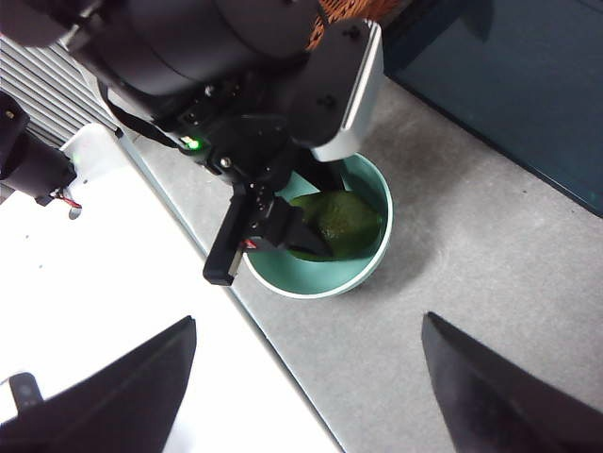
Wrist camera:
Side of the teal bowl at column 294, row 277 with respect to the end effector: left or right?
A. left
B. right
A.
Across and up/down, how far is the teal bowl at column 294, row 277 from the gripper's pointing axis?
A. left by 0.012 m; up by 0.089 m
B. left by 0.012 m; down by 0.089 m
B.
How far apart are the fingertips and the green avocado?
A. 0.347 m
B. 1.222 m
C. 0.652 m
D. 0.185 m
D.
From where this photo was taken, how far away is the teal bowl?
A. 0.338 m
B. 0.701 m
A.
